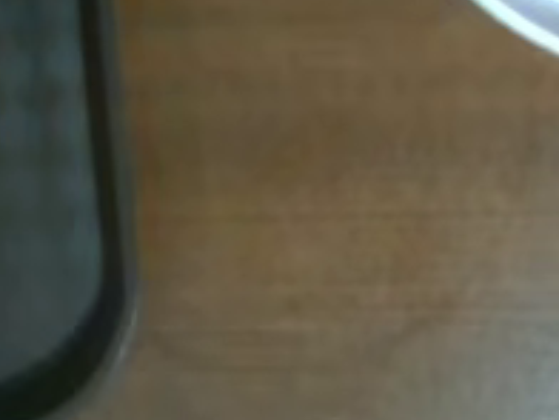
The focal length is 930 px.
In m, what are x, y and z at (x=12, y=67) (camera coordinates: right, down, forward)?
(-0.077, -0.042, 0.272)

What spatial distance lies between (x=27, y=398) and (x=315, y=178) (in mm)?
105

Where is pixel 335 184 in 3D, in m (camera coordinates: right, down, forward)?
(0.017, -0.008, 0.269)

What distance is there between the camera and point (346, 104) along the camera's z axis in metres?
0.267

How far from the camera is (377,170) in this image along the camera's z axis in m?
0.268

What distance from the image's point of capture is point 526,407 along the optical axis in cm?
27.2

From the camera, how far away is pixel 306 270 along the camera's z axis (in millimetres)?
273

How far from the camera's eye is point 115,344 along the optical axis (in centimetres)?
27.7

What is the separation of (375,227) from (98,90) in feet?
0.293

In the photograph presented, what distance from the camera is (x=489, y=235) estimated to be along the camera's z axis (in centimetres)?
26.8

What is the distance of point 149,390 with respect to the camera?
0.919 ft

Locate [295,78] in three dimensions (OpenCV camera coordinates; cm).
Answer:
(0.5, -3.8, 26.7)

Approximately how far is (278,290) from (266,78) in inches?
2.42

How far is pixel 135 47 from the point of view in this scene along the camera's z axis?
0.885ft

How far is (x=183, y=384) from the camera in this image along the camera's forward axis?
0.279 metres
